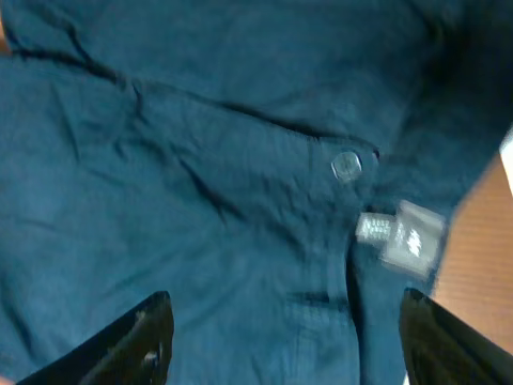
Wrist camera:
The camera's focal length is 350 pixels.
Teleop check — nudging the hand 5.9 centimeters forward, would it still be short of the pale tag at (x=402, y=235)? yes
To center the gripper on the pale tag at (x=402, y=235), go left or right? right
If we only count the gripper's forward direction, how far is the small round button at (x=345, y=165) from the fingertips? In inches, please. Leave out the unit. 5.7
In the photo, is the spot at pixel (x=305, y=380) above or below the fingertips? below
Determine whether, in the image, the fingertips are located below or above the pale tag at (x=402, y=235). below
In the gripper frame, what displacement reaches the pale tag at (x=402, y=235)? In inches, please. 2.9 right, 1.8 down and 4.5 forward
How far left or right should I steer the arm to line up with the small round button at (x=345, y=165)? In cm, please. 4.0 right
